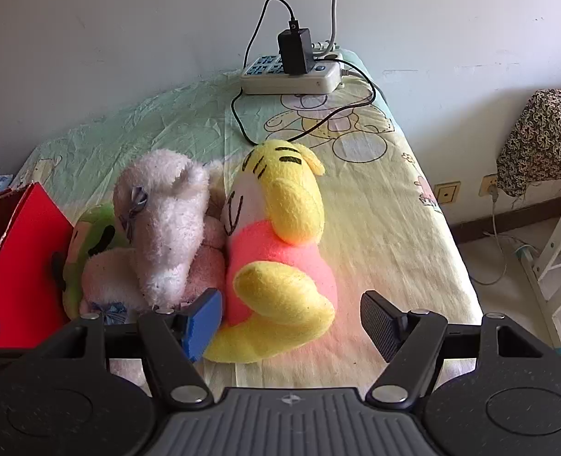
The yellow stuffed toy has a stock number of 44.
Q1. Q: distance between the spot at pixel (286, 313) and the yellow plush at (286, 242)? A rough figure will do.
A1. ~5 cm

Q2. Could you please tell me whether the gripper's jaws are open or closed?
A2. The gripper's jaws are open.

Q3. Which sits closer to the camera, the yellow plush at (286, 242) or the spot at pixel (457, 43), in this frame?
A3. the yellow plush at (286, 242)

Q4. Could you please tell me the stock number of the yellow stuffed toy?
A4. Stock number 44

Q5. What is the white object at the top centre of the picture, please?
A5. A power strip

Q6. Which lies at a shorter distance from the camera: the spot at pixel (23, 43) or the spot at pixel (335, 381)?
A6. the spot at pixel (335, 381)

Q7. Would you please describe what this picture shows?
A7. A black gripper with blue-grey fingertips reaches toward several stuffed toys, including a yellow one in a pink top, on a cloth-covered surface near a wall.

